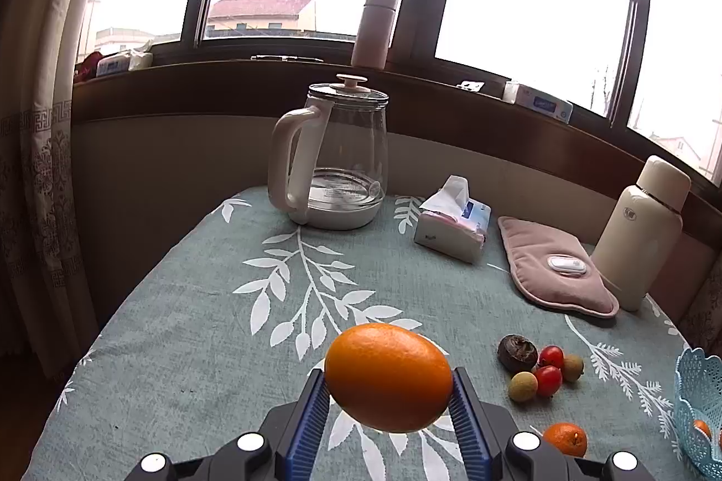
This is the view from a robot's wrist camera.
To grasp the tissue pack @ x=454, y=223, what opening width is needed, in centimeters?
9.9 centimeters

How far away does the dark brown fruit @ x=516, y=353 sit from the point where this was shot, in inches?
12.0 inches

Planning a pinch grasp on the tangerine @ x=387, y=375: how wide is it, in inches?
1.7 inches

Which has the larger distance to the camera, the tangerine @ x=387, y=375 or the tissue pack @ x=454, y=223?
the tissue pack

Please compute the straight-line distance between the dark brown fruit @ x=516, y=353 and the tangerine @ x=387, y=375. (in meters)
0.237 meters

